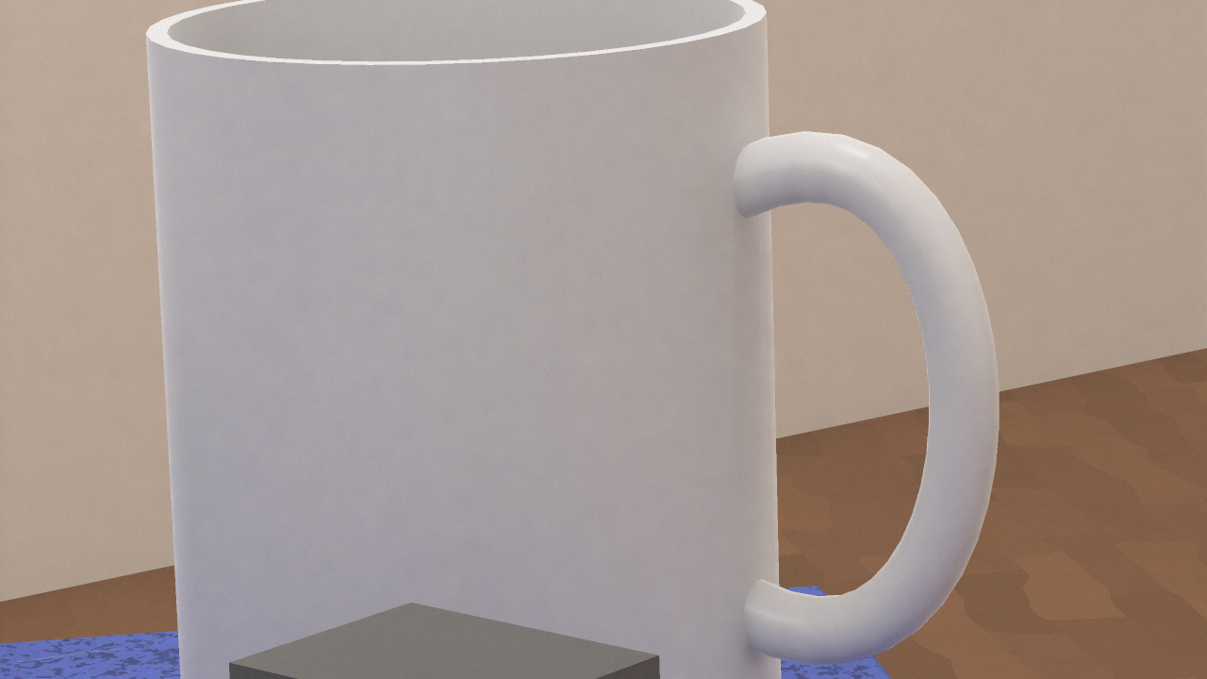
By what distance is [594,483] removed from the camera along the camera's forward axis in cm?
56.2

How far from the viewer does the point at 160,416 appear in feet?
10.899

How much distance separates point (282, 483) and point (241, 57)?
6.0 cm

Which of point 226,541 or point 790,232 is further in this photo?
point 790,232

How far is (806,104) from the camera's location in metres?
3.685

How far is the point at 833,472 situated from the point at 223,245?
3039 millimetres

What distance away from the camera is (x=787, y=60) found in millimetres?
3664

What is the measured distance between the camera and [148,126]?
327.4 centimetres

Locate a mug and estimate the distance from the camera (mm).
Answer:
(518, 329), 555 mm

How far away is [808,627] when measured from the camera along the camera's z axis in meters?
0.582

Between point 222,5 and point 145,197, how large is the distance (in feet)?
8.815

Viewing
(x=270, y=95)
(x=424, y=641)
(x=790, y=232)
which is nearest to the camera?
(x=424, y=641)

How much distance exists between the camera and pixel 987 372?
1.857 ft

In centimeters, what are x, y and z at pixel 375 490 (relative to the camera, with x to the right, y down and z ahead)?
(-3.1, 2.1, 56.0)

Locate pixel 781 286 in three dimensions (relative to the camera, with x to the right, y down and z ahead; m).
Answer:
(0.162, -0.049, 3.699)

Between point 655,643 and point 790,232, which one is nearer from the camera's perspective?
point 655,643

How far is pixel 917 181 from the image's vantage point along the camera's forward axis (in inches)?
22.30
